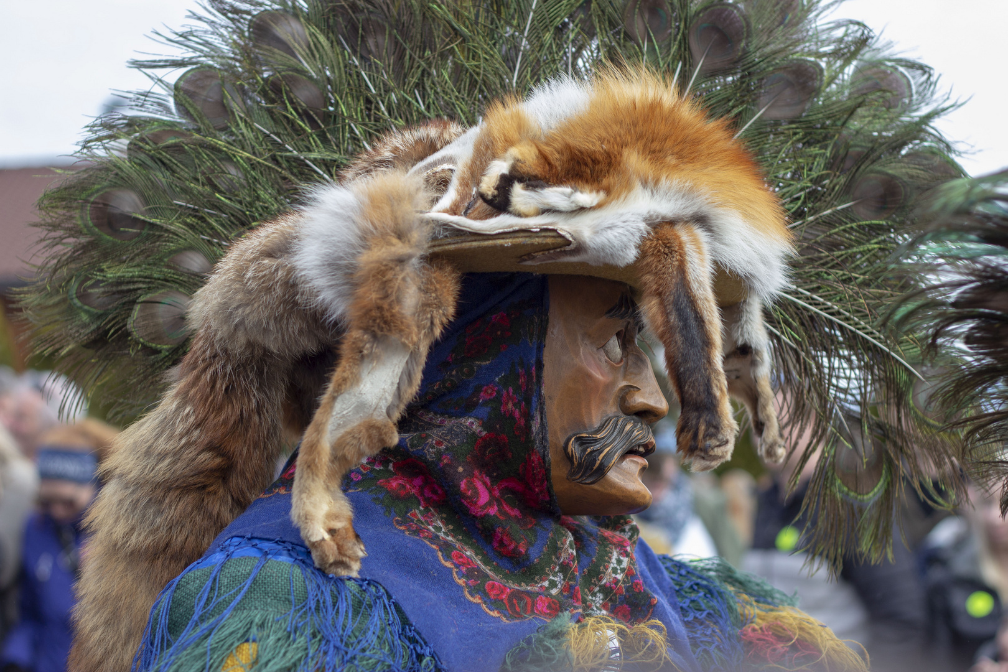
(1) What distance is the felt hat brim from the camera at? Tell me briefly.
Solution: The felt hat brim sits about 844 mm away.
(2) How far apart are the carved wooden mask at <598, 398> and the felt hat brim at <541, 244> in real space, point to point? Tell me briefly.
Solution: I'd say 175 mm.
